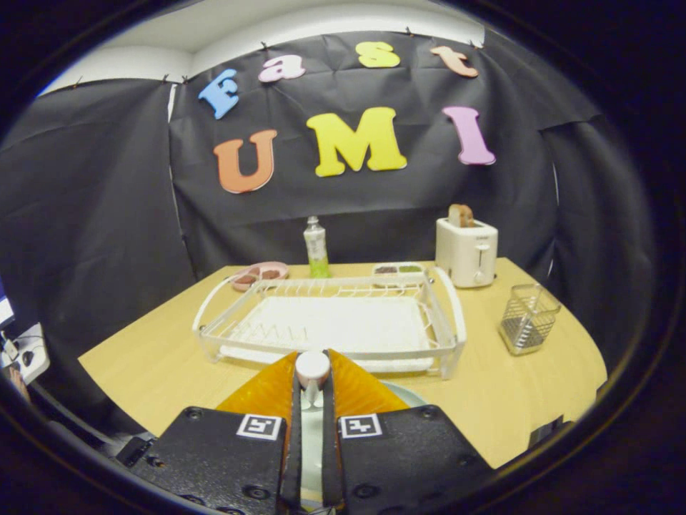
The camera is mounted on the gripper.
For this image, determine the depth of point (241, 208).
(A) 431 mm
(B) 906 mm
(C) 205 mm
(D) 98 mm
(B)
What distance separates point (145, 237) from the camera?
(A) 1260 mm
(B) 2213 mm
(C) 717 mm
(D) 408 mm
(C)
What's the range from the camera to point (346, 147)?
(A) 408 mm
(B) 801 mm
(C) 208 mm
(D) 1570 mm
(B)
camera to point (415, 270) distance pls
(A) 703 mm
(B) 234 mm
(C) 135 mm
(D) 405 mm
(A)
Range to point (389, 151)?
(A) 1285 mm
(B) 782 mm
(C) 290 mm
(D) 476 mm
(B)
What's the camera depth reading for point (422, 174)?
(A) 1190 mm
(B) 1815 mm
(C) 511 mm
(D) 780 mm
(D)
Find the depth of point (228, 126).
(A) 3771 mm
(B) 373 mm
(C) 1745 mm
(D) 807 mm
(D)
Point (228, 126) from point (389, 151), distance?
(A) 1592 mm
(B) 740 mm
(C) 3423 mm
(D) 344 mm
(B)
